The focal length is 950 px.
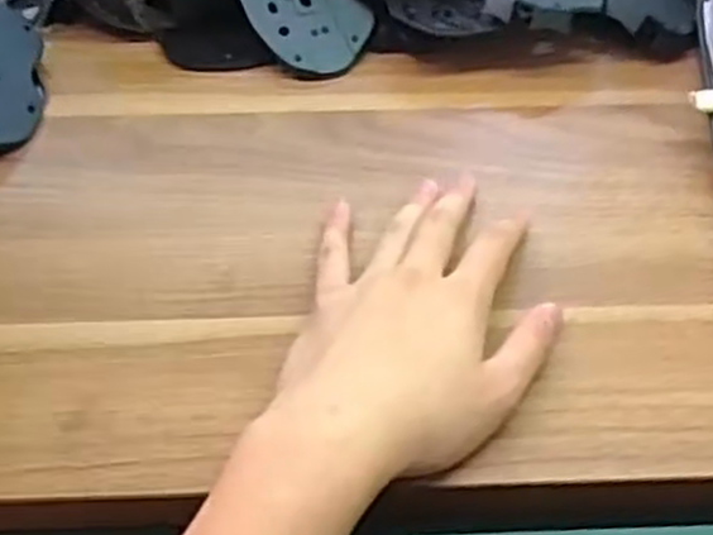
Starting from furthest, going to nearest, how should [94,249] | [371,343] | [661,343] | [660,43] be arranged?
[660,43], [94,249], [661,343], [371,343]

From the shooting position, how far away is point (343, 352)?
0.380 meters

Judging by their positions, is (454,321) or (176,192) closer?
(454,321)

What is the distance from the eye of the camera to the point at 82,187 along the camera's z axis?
527 millimetres

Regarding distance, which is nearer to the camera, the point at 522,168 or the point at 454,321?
the point at 454,321

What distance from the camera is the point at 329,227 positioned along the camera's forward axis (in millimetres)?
478

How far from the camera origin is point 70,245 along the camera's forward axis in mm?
495

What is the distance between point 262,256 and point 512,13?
0.210m

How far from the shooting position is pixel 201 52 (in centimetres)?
59.8

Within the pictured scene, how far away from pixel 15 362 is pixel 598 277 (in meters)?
0.273

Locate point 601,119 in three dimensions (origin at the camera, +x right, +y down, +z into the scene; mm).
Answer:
(141, -85, 542)

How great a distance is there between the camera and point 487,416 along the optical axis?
15.09 inches

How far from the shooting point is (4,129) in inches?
21.35

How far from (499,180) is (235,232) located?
0.143 meters

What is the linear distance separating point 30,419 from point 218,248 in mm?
124

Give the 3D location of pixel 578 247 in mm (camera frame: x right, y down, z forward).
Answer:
(111, -10, 472)

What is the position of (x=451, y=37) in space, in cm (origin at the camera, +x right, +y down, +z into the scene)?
(5.9, -14.1, 58.1)

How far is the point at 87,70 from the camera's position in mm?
597

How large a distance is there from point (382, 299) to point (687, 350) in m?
0.142

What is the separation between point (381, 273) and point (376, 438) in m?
0.100

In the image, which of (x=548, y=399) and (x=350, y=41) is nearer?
(x=548, y=399)

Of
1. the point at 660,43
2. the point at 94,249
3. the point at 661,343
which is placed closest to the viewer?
the point at 661,343

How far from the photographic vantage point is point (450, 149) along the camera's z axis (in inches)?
20.81
